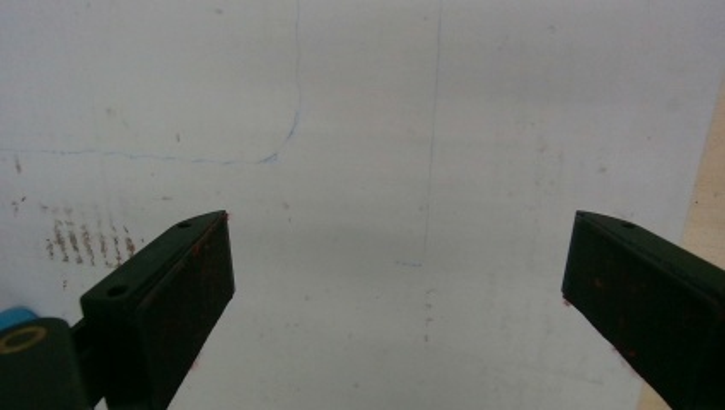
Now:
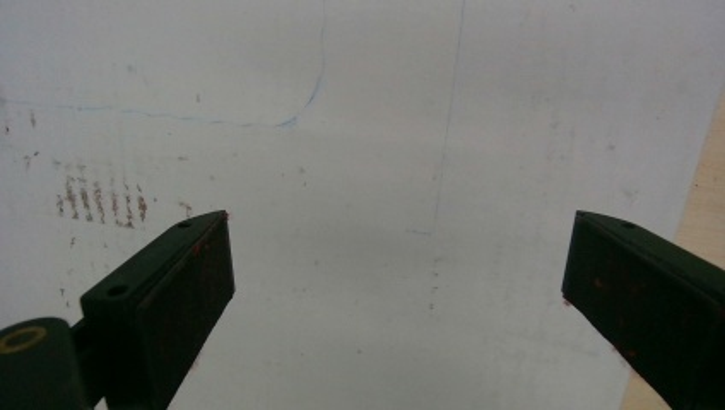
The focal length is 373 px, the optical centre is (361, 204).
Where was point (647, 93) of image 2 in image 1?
[636, 112]
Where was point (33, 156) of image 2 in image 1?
[20, 201]
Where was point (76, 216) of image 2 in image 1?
[66, 259]
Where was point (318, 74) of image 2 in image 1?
[296, 108]
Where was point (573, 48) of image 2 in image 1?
[556, 70]
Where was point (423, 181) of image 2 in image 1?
[409, 212]
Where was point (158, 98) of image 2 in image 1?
[138, 139]
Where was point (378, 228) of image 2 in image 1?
[367, 260]
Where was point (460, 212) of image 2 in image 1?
[450, 242]
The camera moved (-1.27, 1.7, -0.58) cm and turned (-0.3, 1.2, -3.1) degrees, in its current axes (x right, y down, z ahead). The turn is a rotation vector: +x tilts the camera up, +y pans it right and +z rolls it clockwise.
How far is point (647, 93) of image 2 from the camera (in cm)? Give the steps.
Same point in image 1: (636, 112)
Lens distortion: small
Corrected for the turn = (636, 112) rotated by (0.3, -1.2, 3.1) degrees = (629, 126)
Parallax in y = 126 - 93 = 33 px
Pixels from centre = 126 - 204 = -78 px
Depth = (focal length * move down - pixels from centre * move ahead) / parallax = (373 * 1.7 - (-78) * (-0.58)) / 33 = (634.1 - 45.24) / 33 = 588.86 / 33 = 17.8 cm
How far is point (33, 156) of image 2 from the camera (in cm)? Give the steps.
Same point in image 1: (20, 201)
Lens distortion: small
Corrected for the turn = (20, 201) rotated by (0.3, -1.2, 3.1) degrees = (6, 180)
Parallax in x = 6 - 33 = -27 px
Pixels from centre = 6 - 361 = -355 px
Depth = (focal length * move right - pixels from centre * move ahead) / parallax = (373 * (-1.27) - (-355) * (-0.58)) / (-27) = (-473.71 - 205.9) / (-27) = -679.61 / (-27) = 25.2 cm
